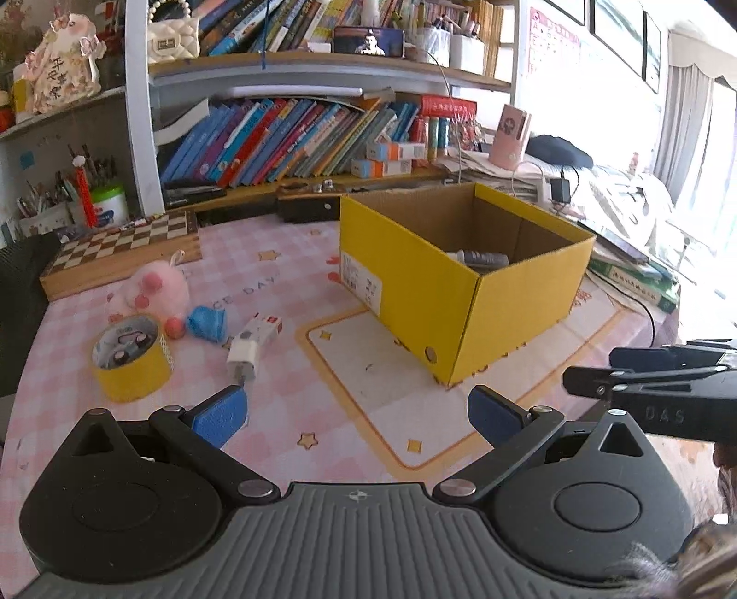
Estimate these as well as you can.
Along the viewing direction, how far away is the yellow box at <461, 285>? Round it.
=> Approximately 26cm.
Do you have the yellow tape roll in sight? Write 1 for yes and 0 for no.
=> 1
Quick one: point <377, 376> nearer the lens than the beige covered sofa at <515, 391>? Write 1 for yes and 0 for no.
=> I can't see the beige covered sofa here.
Which of the two, point <622, 124> or point <536, 448>, is further from the camera?
=> Point <622, 124>.
Check which of point <562, 194> and point <86, 402> is farther from the camera.
=> Point <562, 194>.
